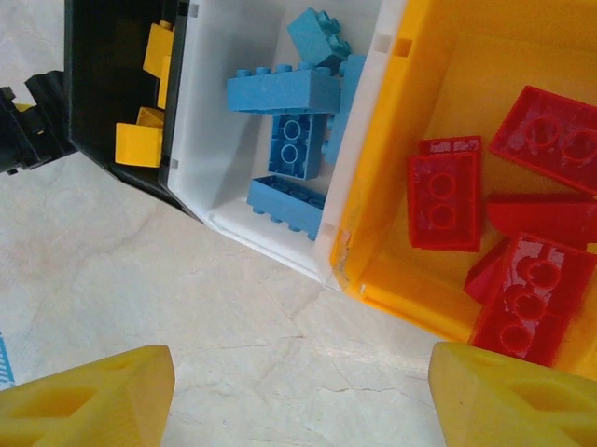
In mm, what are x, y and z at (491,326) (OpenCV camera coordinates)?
(94, 49, 174)

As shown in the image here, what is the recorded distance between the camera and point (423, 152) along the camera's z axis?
202mm

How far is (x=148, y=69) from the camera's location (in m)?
0.31

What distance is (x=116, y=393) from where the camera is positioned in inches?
2.63

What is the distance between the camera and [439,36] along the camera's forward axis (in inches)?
6.67

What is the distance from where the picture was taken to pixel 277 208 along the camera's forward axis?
0.829ft

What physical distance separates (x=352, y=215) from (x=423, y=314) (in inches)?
3.09

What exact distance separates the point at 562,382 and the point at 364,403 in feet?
0.82

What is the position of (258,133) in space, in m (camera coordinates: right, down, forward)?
(-0.027, -0.069, 0.279)

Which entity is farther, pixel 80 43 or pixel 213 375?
pixel 213 375

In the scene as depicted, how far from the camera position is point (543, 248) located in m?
0.17

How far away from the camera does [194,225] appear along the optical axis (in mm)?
346

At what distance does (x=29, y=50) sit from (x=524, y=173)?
20.50 inches

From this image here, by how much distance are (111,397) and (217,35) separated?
0.20 metres

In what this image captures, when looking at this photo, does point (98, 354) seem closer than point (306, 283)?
No

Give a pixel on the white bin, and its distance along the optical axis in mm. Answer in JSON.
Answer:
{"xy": [233, 47], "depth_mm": 223}

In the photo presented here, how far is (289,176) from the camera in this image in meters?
0.25

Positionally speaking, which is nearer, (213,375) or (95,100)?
(95,100)
